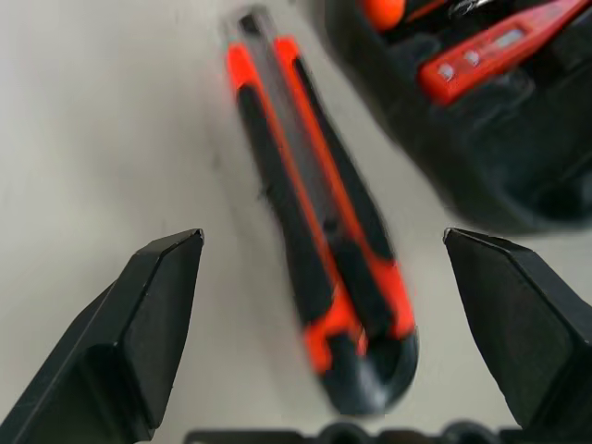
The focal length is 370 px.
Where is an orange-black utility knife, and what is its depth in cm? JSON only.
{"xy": [352, 301], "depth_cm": 12.0}
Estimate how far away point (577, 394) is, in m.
0.060
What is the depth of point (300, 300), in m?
0.121
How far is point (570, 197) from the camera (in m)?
0.141
